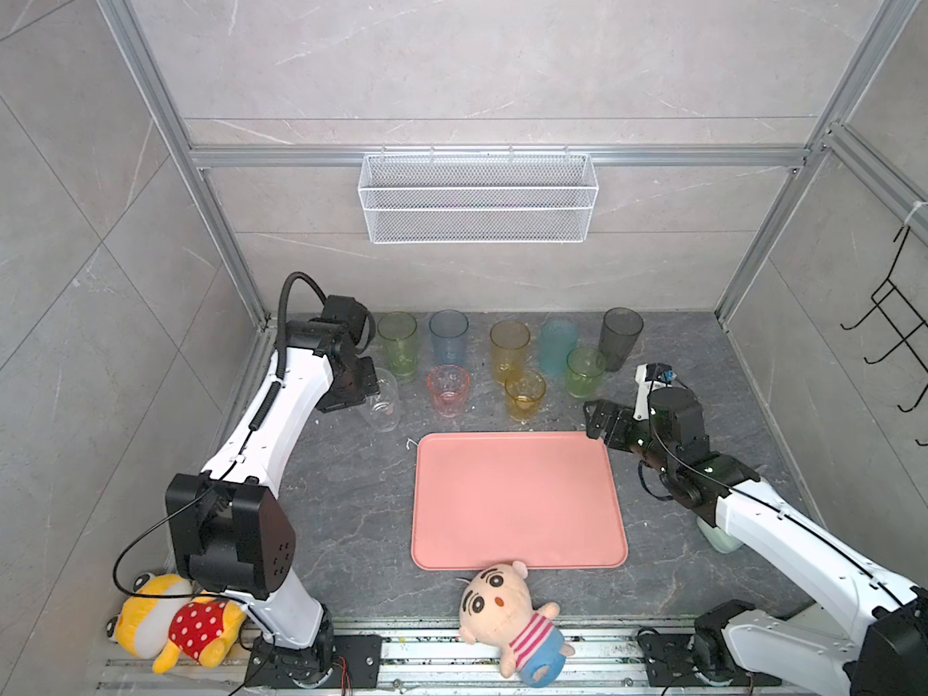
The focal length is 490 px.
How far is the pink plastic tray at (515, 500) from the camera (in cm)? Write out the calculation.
Edge pixels: (411, 500), (619, 500)
Actual span ≈ 39.1 cm
Span in the image = 619 − 411 = 208 px
Distance from the camera = focal length × actual span / span in the image = 490 × 39.1 / 208 = 92.1 cm
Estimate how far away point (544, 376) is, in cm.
111.3
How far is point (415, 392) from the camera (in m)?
1.08
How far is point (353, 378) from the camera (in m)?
0.71
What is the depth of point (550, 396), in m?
1.08
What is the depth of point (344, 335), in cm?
61.6
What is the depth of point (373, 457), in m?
0.98
